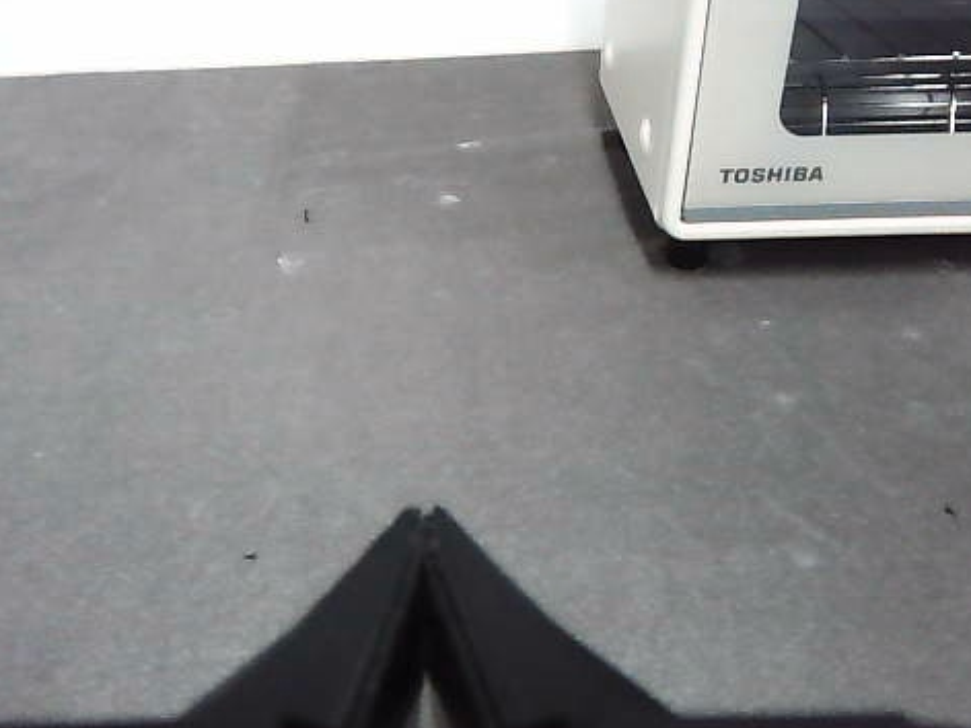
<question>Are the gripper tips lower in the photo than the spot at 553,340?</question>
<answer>yes</answer>
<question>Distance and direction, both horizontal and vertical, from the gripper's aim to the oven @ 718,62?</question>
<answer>11.1 cm right and 4.9 cm up</answer>
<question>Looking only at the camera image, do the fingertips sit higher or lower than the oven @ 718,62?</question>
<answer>lower</answer>
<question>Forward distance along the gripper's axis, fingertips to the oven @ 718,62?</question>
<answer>26.5 cm</answer>
